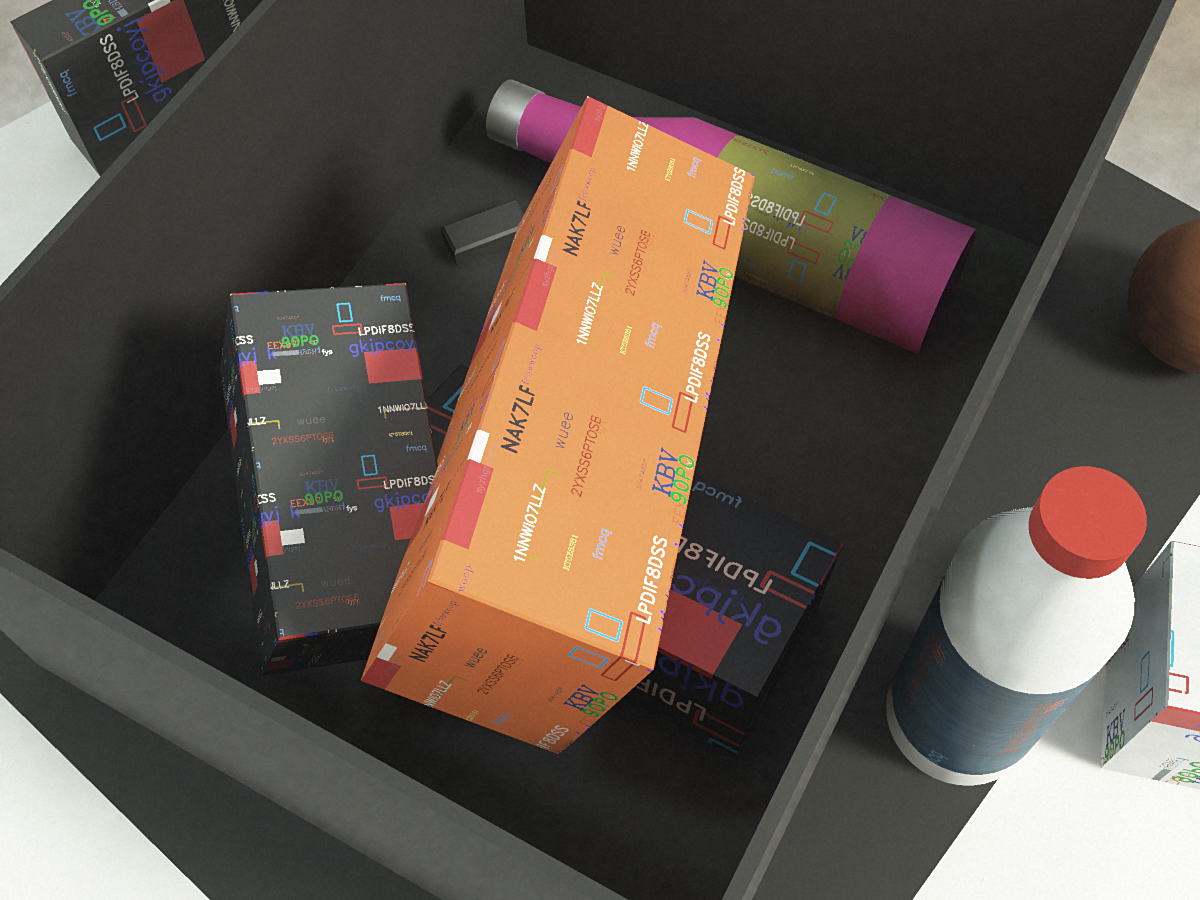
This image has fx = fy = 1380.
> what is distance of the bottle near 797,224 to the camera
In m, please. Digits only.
0.601
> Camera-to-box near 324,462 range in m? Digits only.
0.458
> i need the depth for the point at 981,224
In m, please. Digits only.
0.669
